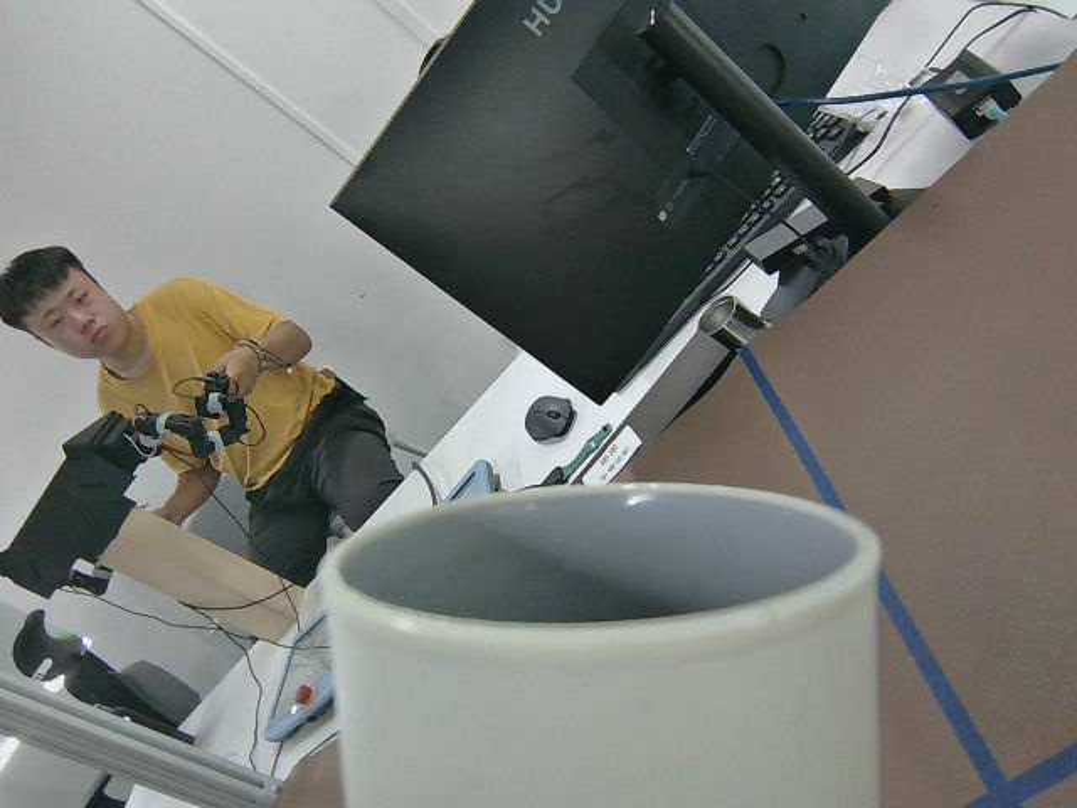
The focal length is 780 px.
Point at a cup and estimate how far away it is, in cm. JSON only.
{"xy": [657, 643], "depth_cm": 9.3}
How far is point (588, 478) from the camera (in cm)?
85.4
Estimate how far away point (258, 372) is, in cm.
193.6
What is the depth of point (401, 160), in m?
0.637
